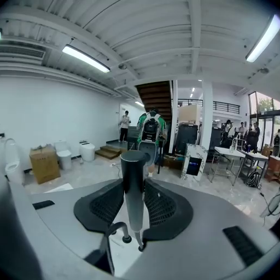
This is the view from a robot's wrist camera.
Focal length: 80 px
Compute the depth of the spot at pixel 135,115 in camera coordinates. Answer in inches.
236.4 in from the camera.
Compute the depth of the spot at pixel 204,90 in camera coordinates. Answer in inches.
67.3 in from the camera.
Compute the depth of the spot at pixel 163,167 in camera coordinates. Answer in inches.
94.0 in from the camera.
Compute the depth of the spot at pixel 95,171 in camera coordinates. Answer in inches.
75.3 in from the camera.
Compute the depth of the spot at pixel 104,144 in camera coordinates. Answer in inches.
144.1 in from the camera.
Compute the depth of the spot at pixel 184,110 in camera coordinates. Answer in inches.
138.6 in from the camera.
